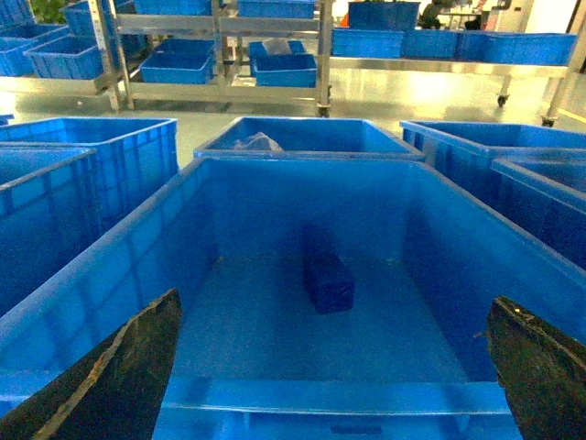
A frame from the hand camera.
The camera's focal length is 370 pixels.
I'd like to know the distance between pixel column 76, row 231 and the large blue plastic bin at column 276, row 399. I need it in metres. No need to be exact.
0.47 m.

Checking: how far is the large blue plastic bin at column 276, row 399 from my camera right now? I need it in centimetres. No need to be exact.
14 cm.

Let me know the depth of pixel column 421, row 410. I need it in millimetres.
138 mm.

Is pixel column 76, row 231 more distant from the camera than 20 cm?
Yes.

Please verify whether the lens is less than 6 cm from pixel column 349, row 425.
No.

